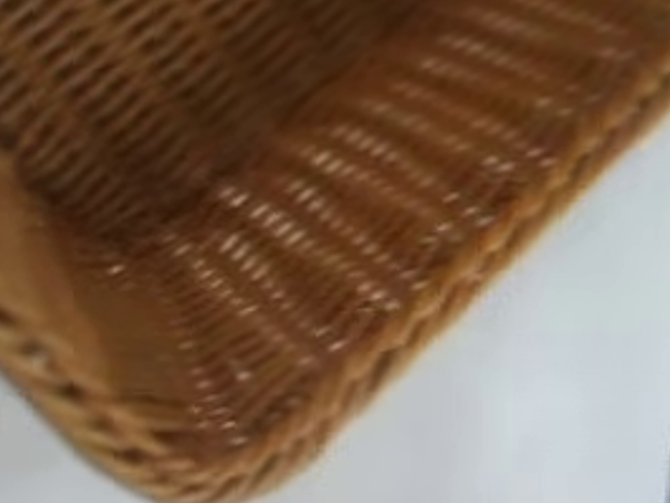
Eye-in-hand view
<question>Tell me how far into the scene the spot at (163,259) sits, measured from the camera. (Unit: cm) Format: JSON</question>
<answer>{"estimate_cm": 35.4}</answer>
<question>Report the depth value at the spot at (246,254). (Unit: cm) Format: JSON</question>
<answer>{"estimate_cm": 34.6}</answer>
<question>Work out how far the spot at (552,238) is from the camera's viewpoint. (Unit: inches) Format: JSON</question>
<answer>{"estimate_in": 17.7}</answer>
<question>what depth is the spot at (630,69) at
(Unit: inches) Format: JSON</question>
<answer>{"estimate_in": 13.2}</answer>
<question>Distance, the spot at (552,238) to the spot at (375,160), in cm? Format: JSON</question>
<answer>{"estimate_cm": 12.0}</answer>
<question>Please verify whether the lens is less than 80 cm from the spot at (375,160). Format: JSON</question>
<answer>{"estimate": true}</answer>
